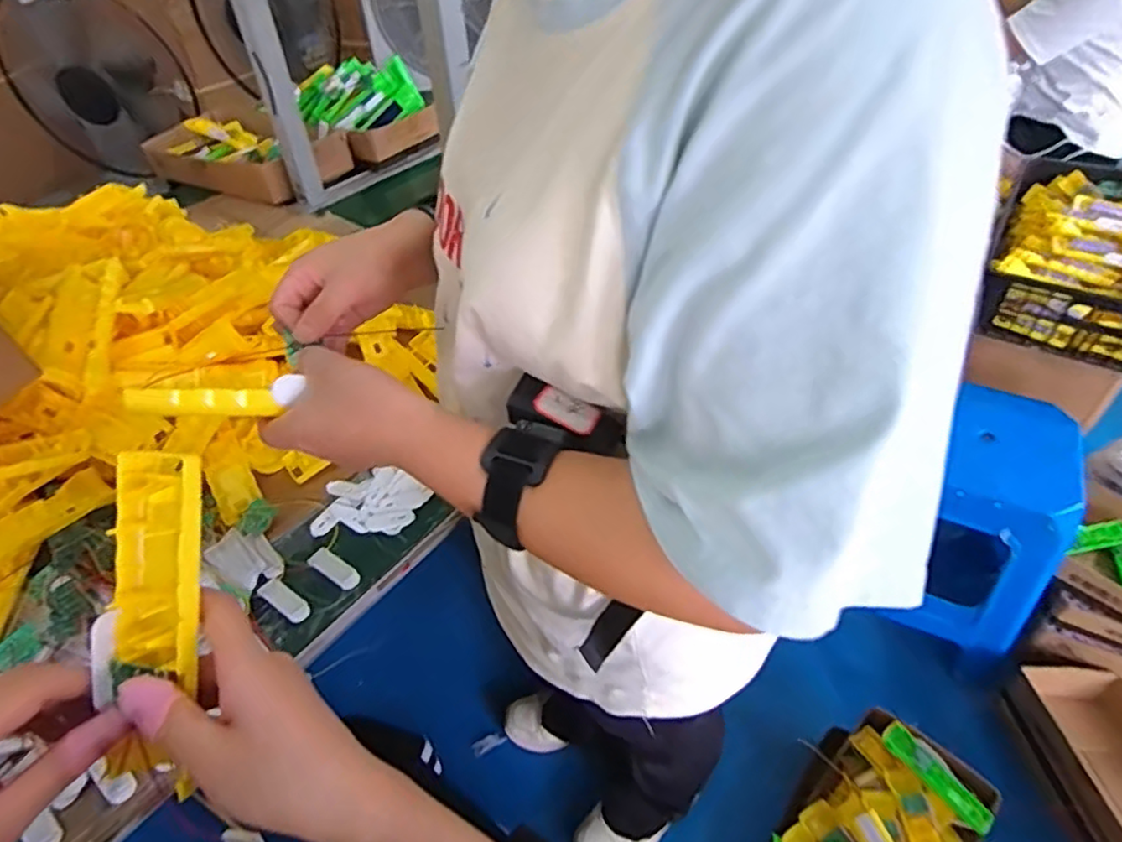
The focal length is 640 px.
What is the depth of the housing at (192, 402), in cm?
37.2
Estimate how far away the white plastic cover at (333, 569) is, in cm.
64.9
